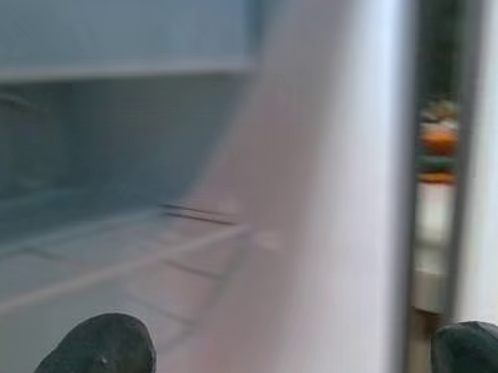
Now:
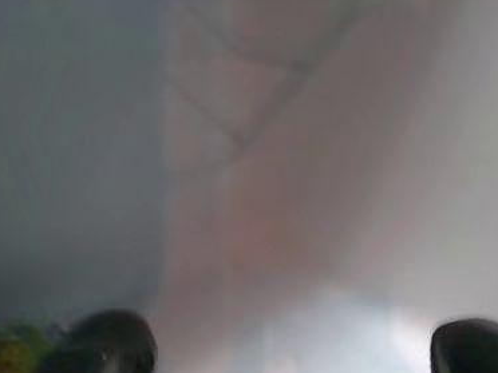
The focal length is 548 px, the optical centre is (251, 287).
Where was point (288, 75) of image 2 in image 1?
[217, 273]
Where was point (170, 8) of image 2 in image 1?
[129, 240]
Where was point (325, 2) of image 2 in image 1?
[232, 232]
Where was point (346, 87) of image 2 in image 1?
[253, 284]
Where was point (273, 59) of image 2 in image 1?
[205, 263]
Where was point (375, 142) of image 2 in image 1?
[276, 321]
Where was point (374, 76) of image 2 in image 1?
[268, 280]
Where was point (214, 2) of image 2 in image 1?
[161, 230]
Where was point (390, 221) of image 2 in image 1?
out of view
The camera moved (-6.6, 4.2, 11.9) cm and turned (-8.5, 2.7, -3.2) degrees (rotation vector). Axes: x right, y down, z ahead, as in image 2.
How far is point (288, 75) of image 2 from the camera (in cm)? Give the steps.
Match in image 1: (217, 273)
Lens distortion: small
Without the rotation = (217, 273) rotated by (8.5, -2.7, 3.2) degrees = (193, 188)
Shift in y = 188 − 75 = 113 px
Pixels from centre = 188 − 287 = -99 px
Depth = (focal length × move down − pixels from centre × move ahead) / shift = (548 × 4.2 − (-99) × 11.9) / 113 = (2301.6 − (-1178.1)) / 113 = 3479.7 / 113 = 30.8 cm
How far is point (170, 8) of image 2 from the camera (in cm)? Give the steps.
Match in image 1: (129, 240)
Lens distortion: small
Without the rotation = (129, 240) rotated by (8.5, -2.7, 3.2) degrees = (103, 148)
Shift in y = 148 − 8 = 140 px
Pixels from centre = 148 − 287 = -139 px
Depth = (focal length × move down − pixels from centre × move ahead) / shift = (548 × 4.2 − (-139) × 11.9) / 140 = (2301.6 − (-1654.1)) / 140 = 3955.7 / 140 = 28.3 cm
